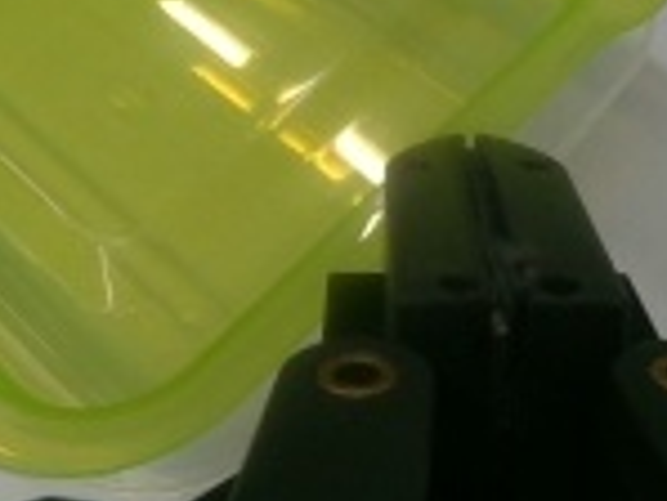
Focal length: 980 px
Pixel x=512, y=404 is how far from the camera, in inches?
3.0 in

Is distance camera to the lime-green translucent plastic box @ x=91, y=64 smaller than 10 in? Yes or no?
yes

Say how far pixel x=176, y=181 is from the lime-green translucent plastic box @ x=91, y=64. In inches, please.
1.3 in

